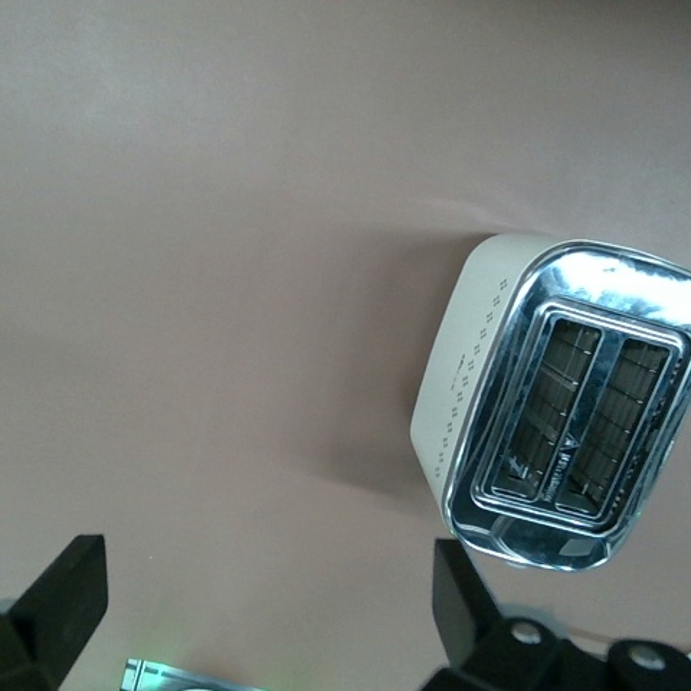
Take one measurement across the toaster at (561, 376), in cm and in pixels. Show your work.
Actual span: about 24.6 cm
Edge pixels: (497, 554), (609, 245)
Span in pixels = sqrt((609 - 497)^2 + (554 - 245)^2) = 329 px
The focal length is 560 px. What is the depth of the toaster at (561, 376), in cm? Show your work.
Depth = focal length * actual span / span in pixels = 560 * 24.6 / 329 = 41.9 cm
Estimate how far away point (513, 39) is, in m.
0.506
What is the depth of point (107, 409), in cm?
58.7
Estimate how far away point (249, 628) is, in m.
0.646
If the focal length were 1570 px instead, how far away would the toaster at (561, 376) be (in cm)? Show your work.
Depth = focal length * actual span / span in pixels = 1570 * 24.6 / 329 = 117.4 cm
